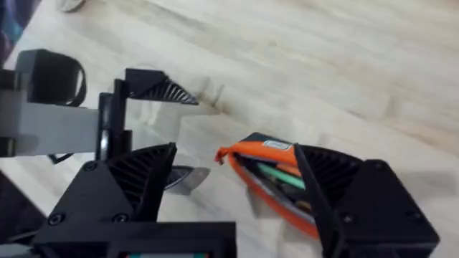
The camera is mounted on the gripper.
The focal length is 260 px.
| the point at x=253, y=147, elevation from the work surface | 6.4 centimetres |
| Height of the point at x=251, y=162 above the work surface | 4.5 centimetres |
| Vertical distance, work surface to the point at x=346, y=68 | 0.0 centimetres |
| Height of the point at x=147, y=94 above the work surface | 12.4 centimetres |
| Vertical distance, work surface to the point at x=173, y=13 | 0.0 centimetres |
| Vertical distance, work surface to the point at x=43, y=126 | 21.8 centimetres |
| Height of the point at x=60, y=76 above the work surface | 17.4 centimetres |
